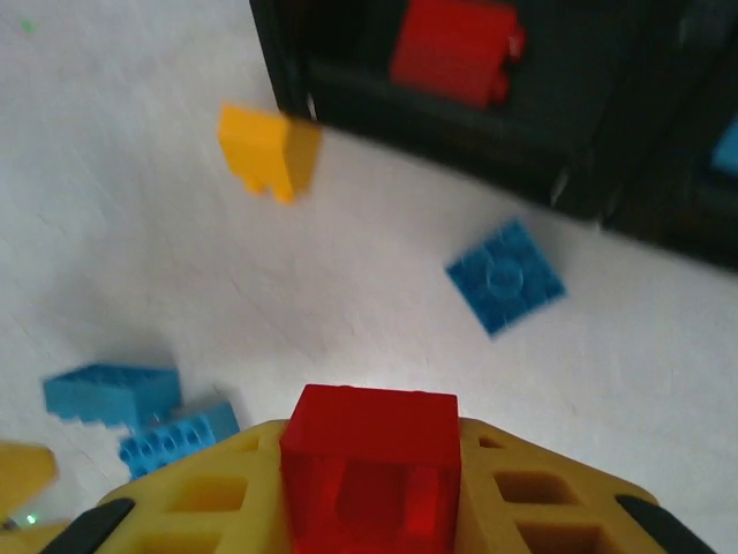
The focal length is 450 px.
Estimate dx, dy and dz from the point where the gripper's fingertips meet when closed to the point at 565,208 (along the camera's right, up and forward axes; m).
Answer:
(0.063, 0.057, 0.050)

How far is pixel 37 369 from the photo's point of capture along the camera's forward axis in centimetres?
28.5

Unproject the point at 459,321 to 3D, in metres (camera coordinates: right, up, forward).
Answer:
(0.040, -0.018, 0.191)

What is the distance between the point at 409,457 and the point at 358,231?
0.465 feet

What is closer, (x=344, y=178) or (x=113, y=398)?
(x=344, y=178)

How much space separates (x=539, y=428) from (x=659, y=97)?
13.3cm

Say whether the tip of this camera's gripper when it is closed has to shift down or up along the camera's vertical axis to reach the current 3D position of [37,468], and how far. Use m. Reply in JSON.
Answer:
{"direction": "down", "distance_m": 0.046}

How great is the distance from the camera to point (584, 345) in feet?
0.577

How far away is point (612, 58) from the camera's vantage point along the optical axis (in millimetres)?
158

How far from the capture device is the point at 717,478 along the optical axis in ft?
0.545

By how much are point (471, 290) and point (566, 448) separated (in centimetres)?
7.8

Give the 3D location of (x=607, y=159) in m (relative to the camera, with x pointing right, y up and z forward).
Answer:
(0.066, 0.032, 0.122)

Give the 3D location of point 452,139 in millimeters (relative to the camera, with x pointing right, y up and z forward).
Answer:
(29, 46, 149)

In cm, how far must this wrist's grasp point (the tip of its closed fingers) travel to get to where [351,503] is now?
2.3

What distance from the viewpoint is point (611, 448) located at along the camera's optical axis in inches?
6.98

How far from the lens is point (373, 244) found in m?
0.200

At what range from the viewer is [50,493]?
296mm

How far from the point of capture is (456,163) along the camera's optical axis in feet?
0.511

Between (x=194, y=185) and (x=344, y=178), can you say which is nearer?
(x=344, y=178)

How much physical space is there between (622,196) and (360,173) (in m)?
0.104

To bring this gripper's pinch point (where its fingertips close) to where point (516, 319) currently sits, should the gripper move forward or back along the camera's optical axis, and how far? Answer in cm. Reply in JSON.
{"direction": "forward", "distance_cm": 6.9}

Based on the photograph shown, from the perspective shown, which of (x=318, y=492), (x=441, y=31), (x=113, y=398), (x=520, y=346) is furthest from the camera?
(x=113, y=398)

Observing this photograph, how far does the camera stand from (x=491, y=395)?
0.190m

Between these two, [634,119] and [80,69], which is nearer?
[634,119]

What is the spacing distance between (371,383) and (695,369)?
127 millimetres

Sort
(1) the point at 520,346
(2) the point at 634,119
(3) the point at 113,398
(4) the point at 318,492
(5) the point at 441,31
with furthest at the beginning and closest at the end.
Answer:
(3) the point at 113,398 > (1) the point at 520,346 > (5) the point at 441,31 > (2) the point at 634,119 > (4) the point at 318,492

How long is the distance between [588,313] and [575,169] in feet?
0.222
